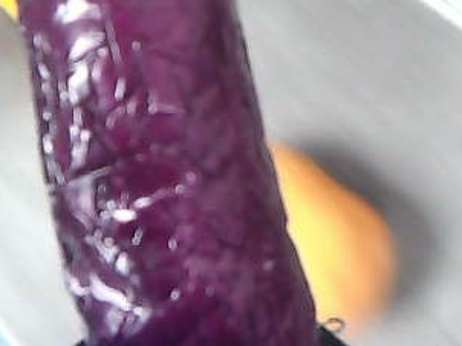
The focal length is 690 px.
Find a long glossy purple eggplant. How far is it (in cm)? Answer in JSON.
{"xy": [188, 287], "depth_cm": 9.6}
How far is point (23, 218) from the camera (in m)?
0.366
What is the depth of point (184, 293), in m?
0.096
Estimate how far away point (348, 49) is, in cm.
29.8
